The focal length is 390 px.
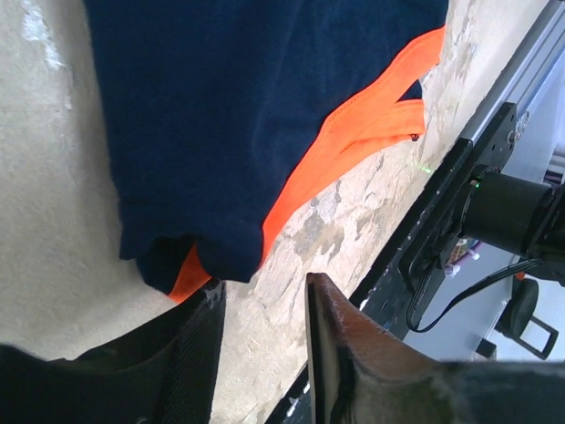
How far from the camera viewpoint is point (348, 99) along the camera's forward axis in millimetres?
177

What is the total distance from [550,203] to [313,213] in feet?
0.706

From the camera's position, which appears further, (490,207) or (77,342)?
(490,207)

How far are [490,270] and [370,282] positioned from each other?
1.108 ft

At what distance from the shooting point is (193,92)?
12.1 cm

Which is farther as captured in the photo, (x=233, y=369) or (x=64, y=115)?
(x=233, y=369)

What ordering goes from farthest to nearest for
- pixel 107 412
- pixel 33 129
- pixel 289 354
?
1. pixel 289 354
2. pixel 33 129
3. pixel 107 412

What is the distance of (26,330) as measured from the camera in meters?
0.123

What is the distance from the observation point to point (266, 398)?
0.244 meters

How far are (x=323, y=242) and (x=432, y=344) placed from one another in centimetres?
30.8

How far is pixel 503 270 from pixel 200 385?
293 millimetres

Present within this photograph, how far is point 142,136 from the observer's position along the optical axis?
0.119 metres

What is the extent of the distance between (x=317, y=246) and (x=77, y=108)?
0.147m

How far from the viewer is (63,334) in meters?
0.132

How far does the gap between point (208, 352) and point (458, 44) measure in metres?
0.263

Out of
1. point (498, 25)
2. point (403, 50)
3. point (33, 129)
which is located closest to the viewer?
point (33, 129)

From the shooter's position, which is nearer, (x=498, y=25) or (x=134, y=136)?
(x=134, y=136)

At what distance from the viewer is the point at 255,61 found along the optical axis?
12.6 cm

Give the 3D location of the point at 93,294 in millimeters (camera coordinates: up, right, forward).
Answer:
(-28, -65, 135)

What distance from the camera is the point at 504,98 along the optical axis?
36.0cm

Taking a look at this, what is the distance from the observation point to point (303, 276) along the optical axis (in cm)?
22.6

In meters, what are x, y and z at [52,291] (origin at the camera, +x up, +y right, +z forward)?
(-0.025, -0.072, 0.125)

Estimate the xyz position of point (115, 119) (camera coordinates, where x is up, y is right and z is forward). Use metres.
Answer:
(0.027, -0.049, 0.116)
